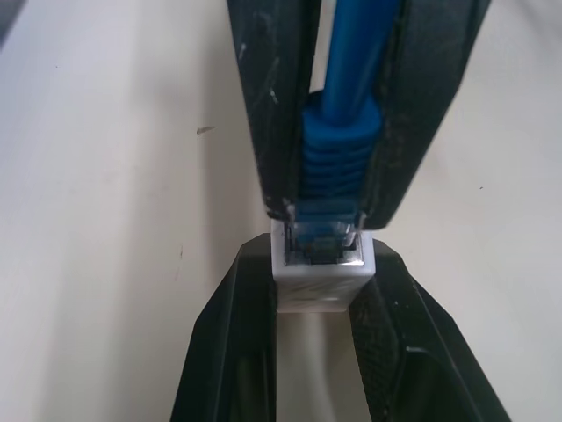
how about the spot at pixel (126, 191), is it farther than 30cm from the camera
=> no
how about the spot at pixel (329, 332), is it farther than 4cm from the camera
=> yes
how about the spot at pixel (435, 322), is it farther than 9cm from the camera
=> no
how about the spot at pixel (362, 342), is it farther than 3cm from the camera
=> yes
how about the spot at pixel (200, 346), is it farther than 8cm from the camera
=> no
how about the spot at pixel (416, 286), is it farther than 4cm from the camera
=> yes
